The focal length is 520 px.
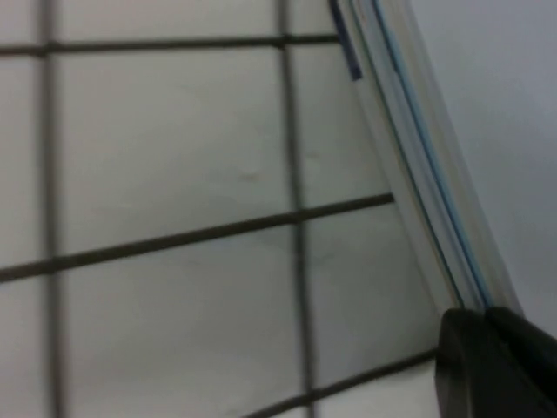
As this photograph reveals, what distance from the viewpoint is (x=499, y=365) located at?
3.38 inches

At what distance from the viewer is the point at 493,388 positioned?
7.9 centimetres

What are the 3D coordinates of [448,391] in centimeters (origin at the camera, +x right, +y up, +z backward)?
(3.4, -3.5, -10.5)

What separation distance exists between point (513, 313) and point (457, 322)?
0.046 ft

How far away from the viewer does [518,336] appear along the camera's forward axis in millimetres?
96

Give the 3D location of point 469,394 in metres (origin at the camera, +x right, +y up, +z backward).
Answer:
(0.029, -0.027, -0.080)

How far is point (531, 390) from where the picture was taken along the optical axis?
0.08 meters

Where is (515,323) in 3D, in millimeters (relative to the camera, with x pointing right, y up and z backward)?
(46, -21, -101)

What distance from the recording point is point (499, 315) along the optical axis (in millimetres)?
106

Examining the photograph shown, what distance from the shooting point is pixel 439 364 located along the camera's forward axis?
0.377 feet

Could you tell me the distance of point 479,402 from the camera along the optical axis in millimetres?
76

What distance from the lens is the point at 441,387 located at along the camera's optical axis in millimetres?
112

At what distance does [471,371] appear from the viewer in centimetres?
8.5
